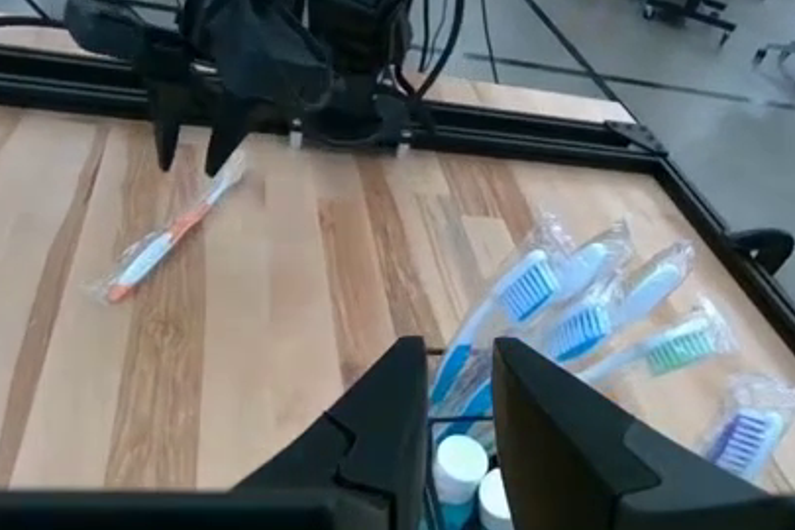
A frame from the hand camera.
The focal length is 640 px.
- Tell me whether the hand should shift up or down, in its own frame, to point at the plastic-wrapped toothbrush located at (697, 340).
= down
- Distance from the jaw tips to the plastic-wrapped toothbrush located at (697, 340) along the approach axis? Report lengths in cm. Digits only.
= 14.3
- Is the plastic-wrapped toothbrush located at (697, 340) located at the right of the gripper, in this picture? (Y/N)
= Y
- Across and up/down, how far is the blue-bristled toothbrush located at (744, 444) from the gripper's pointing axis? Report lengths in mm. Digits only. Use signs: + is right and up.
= [106, -79]
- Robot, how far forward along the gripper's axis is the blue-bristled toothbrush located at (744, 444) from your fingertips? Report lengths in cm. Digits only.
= 8.0
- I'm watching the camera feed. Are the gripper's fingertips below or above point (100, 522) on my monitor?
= above
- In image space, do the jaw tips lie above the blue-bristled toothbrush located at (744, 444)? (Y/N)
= Y
